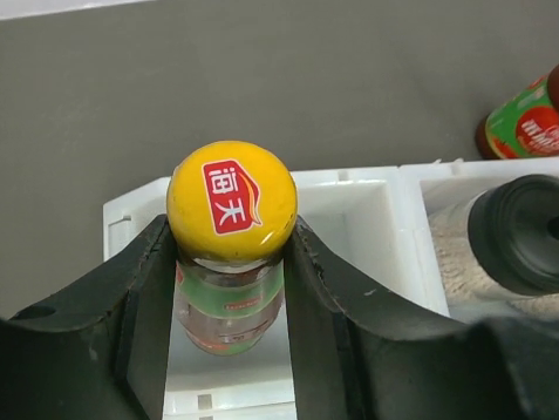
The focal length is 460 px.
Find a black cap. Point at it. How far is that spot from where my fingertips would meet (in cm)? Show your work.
Where the fingertips would meet: at (229, 226), depth: about 14.9 cm
Black cap: at (513, 245), depth: about 22.7 cm
Forward = object depth - fingertip depth = 22.7 - 14.9 = 7.8 cm
Right of the fingertips: about 14.3 cm
Down from the fingertips: about 2.0 cm
Total distance = sqrt(forward^2 + right^2 + down^2) = sqrt(7.8^2 + 14.3^2 + 2.0^2) = 16.4 cm
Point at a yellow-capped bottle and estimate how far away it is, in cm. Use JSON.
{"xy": [232, 190], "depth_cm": 11.4}
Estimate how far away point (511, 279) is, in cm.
23.3
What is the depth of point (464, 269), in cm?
26.3
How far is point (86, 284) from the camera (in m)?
0.090
